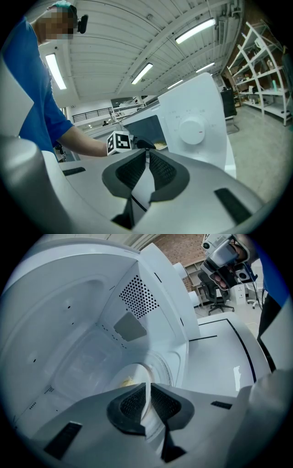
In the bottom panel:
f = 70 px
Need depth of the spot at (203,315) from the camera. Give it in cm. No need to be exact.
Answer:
approximately 128 cm
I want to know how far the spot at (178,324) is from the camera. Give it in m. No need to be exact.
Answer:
approximately 0.12 m
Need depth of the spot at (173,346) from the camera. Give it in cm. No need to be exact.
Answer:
approximately 16 cm
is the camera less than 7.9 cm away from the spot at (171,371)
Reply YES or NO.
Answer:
NO
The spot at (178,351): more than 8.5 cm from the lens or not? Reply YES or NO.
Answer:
YES
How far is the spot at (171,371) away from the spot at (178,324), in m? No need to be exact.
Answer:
approximately 0.09 m
